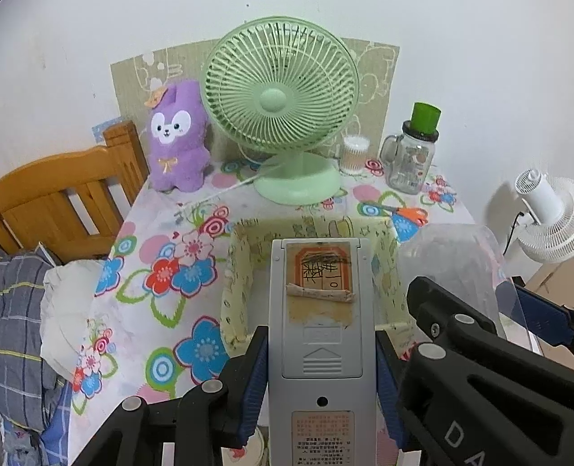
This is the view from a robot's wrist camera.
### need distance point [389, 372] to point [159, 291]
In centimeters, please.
around 38.0 cm

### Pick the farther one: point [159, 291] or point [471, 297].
point [159, 291]

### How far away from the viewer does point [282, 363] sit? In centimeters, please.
around 9.9 cm

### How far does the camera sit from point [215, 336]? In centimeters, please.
around 33.0 cm

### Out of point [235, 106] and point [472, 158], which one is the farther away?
point [472, 158]

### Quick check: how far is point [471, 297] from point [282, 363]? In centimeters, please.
around 10.4 cm

